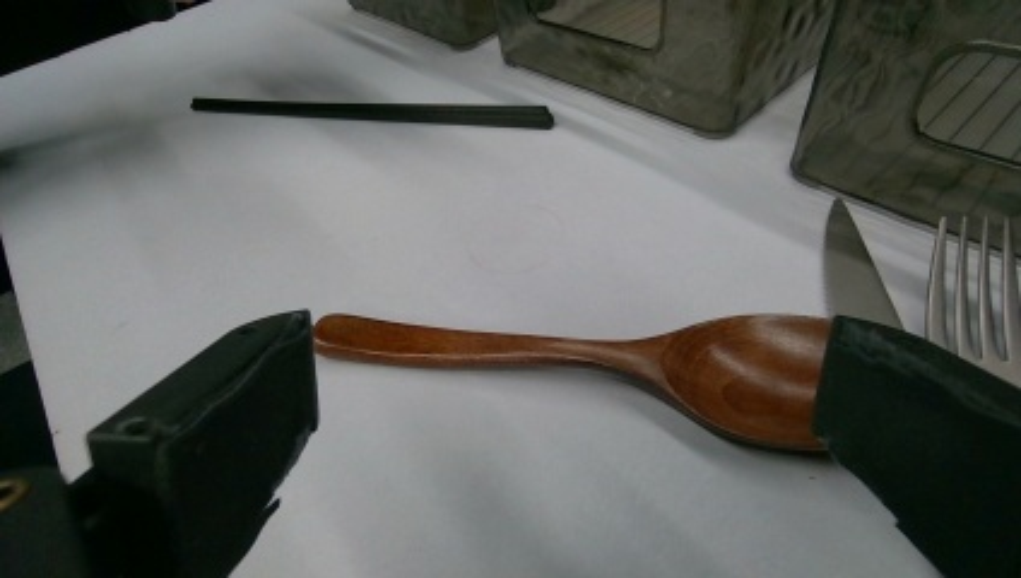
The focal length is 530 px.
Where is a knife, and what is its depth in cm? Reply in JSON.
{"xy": [856, 290], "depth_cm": 16.5}
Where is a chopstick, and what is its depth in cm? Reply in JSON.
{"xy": [470, 114], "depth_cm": 27.2}
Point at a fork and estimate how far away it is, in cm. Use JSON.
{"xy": [983, 350], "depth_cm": 14.5}
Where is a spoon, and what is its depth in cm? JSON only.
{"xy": [733, 367], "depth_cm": 14.0}
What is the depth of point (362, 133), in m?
0.281
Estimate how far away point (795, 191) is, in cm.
20.1
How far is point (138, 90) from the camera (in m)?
0.373
